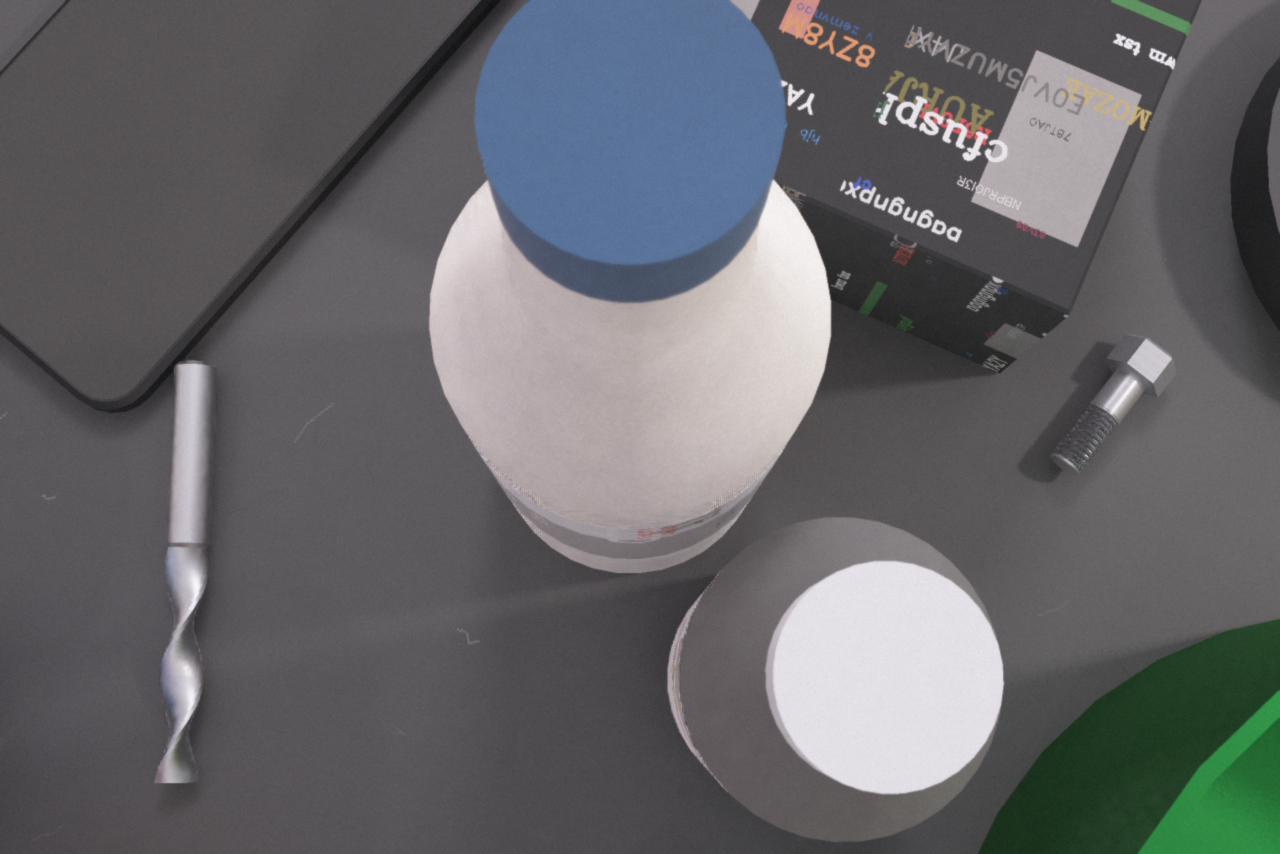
Query: How much greater is the camera distance to the bolt at (1115, 398) than to the bottle at (630, 278)? Measure in cm. Answer in JSON.
Result: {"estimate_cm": 21.7}
Query: I'd like the distance from the camera to point (730, 494). Measure in cm. Answer in JSON.
Result: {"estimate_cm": 26.8}
Query: Depth estimate for point (459, 13), please. Measure in cm. Answer in JSON.
Result: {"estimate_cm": 40.2}
Query: From the camera, how far is point (1093, 381)? Measure in cm. Answer in JSON.
Result: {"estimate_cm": 39.9}
Query: How far away from the viewer does point (561, 248) sit? Measure in cm. Answer in JSON.
Result: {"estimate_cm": 16.6}
Query: how far point (808, 305) from the bolt at (1115, 398)
Measure in cm. Answer in JSON.
Result: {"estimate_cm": 16.4}
Query: closest to cam between point (808, 305) and point (63, 703)? Answer in JSON.
Result: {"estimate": "point (808, 305)"}
Query: Estimate the camera's range to point (591, 355). Measure in cm. Answer in JSON.
Result: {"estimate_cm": 21.2}
